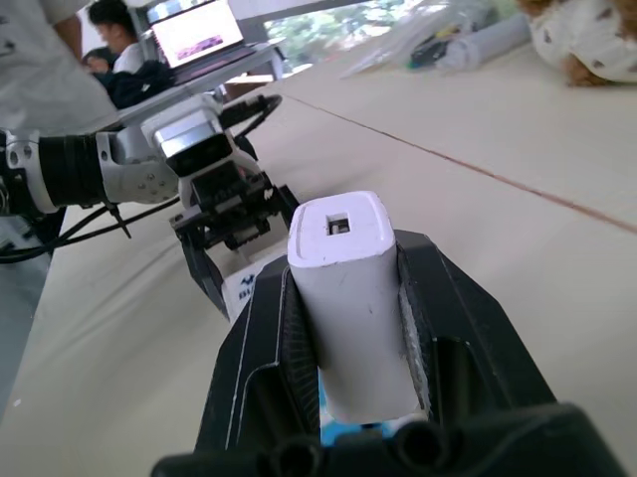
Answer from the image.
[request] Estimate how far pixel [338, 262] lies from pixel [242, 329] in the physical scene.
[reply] 22 mm
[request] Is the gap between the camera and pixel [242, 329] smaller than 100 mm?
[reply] yes
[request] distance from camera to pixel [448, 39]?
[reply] 517 mm
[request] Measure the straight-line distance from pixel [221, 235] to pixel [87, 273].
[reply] 190 mm
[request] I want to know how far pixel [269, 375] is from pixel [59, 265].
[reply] 442 mm
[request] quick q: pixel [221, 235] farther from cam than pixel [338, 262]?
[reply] yes
